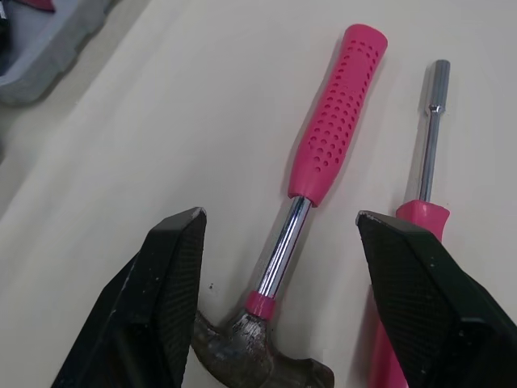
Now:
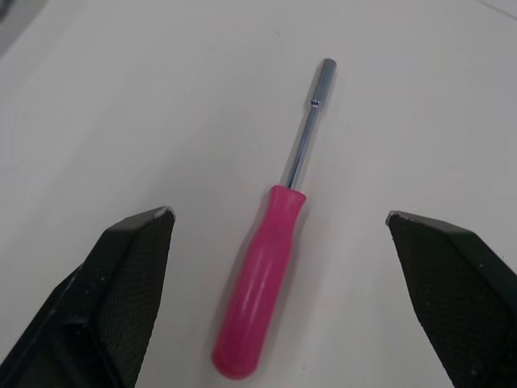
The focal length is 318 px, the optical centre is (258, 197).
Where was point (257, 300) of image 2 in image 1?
hidden
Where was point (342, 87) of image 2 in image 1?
[459, 89]
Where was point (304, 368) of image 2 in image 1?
out of view
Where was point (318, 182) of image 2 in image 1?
[451, 192]
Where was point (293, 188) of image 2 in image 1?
[428, 200]
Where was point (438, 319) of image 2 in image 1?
on the gripper
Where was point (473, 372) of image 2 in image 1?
on the gripper
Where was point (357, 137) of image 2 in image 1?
[483, 141]
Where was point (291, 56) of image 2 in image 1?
[400, 58]
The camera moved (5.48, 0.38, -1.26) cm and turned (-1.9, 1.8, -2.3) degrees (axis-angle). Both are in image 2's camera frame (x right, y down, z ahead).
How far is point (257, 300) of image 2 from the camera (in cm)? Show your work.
In image 1: hidden, so can't triangulate
Estimated depth: about 13.2 cm
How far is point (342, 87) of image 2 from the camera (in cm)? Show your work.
In image 1: (459, 89)
Lens distortion: small
Without the rotation = (459, 89) rotated by (1.9, -1.8, 2.3) degrees = (452, 87)
Shift in x = 452 - 342 = 110 px
Pixels from centre = 452 - 258 = 194 px
Depth = (focal length * move right - pixels from centre * move ahead) / shift = (318 * 5.48 - 194 * (-1.26)) / 110 = (1742.64 - (-244.44)) / 110 = 1987.08 / 110 = 18.1 cm
